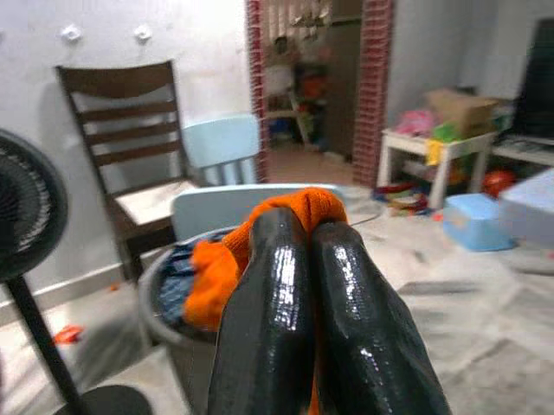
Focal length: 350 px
- What's the distance from my viewpoint to the point at 145,191?
(1) 1263.7 cm
(2) 588.3 cm
(3) 273.8 cm
(4) 127.5 cm
- 4
- Next: the orange cloth @ 291,203 or the point at 13,223, which is closer to the camera?
(1) the orange cloth @ 291,203
(2) the point at 13,223
- 1
- Give the depth of the point at 263,227 relative to the camera.
(1) 8.2 cm
(2) 3.8 cm
- 1
